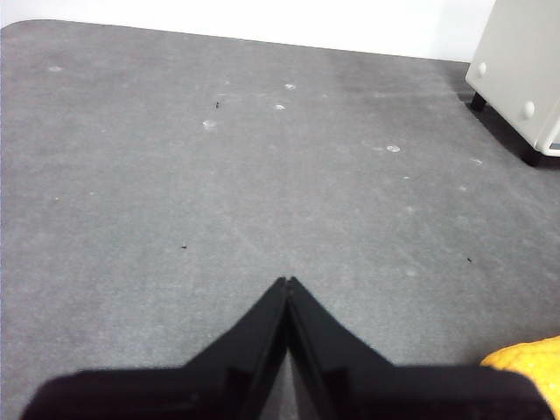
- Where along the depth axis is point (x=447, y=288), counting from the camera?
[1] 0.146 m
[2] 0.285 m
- [2] 0.285 m
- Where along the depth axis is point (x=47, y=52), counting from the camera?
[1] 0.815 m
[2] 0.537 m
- [2] 0.537 m
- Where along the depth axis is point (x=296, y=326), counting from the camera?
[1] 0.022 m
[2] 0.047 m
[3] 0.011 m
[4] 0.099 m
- [4] 0.099 m
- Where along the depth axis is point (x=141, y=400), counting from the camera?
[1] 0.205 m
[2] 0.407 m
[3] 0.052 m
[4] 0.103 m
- [3] 0.052 m
